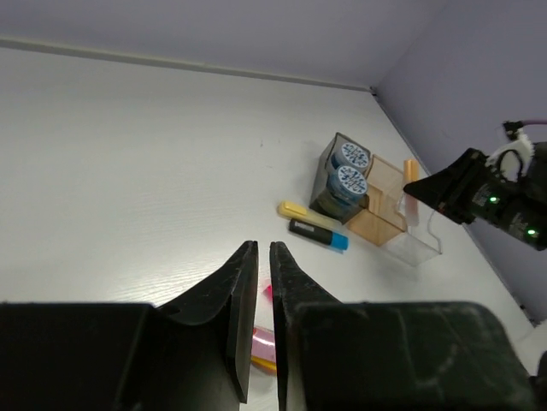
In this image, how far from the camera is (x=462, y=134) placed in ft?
2.65

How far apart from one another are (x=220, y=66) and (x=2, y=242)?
0.53m

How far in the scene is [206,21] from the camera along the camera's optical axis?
0.62 meters

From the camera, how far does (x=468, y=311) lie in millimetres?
33

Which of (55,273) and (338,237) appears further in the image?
(338,237)

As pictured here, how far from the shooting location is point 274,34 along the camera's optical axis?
70.2 cm

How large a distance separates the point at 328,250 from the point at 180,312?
489mm

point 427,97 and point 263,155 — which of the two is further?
point 427,97

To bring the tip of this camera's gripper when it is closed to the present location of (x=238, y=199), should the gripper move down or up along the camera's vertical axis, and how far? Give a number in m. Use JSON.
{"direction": "up", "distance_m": 0.032}

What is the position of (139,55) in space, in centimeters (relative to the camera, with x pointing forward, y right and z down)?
(62.2, -25.5, -29.0)

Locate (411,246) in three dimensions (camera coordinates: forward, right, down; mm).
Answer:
(576, 235, 62)

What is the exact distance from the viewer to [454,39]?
79.6 cm

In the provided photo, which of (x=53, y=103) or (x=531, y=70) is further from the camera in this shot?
(x=531, y=70)

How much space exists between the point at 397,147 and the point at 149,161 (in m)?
0.61

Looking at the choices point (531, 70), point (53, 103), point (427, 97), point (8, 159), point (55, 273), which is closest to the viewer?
point (55, 273)

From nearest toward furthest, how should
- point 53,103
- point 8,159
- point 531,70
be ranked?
point 8,159 < point 53,103 < point 531,70

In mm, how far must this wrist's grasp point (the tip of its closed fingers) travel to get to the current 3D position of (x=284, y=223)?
386

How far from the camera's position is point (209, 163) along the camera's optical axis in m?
0.54

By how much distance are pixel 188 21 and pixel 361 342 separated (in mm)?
699

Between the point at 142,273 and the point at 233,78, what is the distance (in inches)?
18.13

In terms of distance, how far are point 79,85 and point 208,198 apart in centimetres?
26.4

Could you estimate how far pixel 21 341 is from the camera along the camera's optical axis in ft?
0.10

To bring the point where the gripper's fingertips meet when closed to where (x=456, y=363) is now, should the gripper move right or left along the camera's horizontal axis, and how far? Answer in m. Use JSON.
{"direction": "right", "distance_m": 0.022}

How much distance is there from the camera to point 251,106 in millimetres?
665

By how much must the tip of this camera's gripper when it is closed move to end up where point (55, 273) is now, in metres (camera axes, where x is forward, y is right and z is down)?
(0.204, -0.230, 0.051)

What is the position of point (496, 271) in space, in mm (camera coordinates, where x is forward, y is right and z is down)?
(731, 487, 135)

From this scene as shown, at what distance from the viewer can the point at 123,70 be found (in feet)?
1.84
